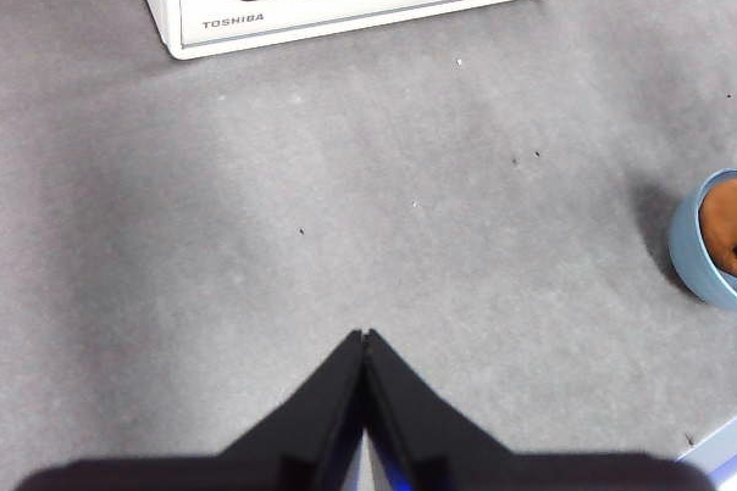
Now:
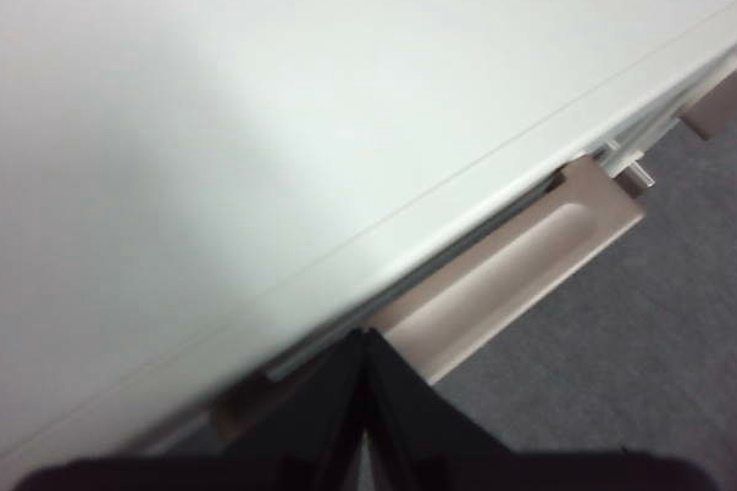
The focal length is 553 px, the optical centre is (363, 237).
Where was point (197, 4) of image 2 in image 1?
out of view
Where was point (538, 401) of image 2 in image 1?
[487, 108]
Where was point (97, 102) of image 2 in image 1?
out of view
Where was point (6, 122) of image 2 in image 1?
out of view
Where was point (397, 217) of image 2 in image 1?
out of view
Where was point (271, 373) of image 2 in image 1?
out of view
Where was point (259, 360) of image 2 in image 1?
out of view
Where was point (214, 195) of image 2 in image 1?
out of view
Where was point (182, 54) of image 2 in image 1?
out of view
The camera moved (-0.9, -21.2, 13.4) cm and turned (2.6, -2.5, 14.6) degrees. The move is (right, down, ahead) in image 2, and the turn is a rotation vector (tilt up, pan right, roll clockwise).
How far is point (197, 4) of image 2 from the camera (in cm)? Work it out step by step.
Same point in image 1: out of view, so can't triangulate
Depth by eye ≈ 16.2 cm
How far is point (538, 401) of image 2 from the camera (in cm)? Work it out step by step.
Same point in image 1: (487, 108)
Lens distortion: small
With the camera's turn undone = (487, 108) rotated by (-2.6, 2.5, -14.6) degrees = (477, 103)
Parallax in y = 103 - 401 = -298 px
Pixels from centre = 103 - 237 = -134 px
Depth = (focal length · move down - pixels from centre · move ahead) / parallax = (553 · (-21.2) - (-134) · 13.4) / (-298) = (-11723.6 - (-1795.6)) / (-298) = -9928 / (-298) = 33.3 cm
